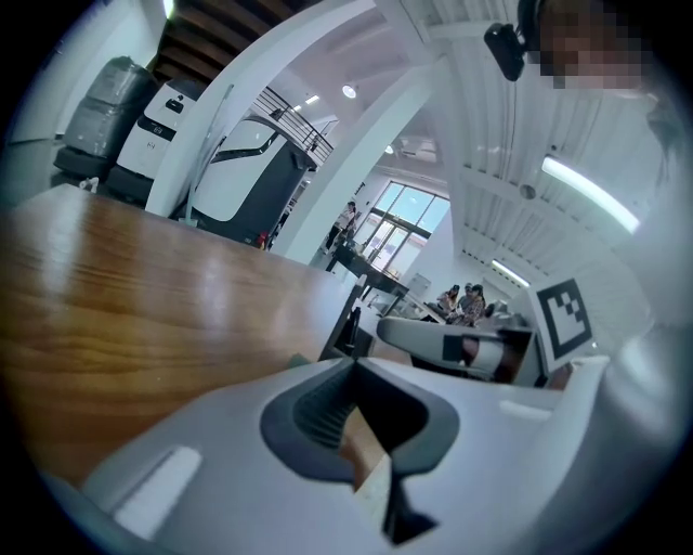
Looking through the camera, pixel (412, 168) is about 4.33 m away.
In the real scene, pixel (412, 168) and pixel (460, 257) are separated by 3.09 m, point to point.
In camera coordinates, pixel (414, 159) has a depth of 4.33 m.
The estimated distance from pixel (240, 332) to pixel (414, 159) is 6.07 m.
